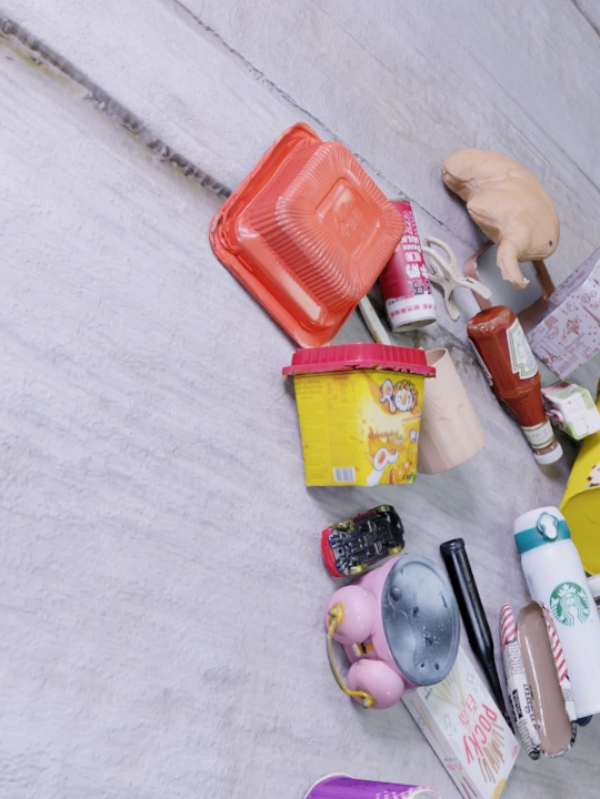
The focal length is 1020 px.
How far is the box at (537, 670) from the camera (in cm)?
105.6
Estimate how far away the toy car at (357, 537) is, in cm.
93.6
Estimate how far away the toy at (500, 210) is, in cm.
121.1
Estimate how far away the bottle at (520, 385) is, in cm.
121.5
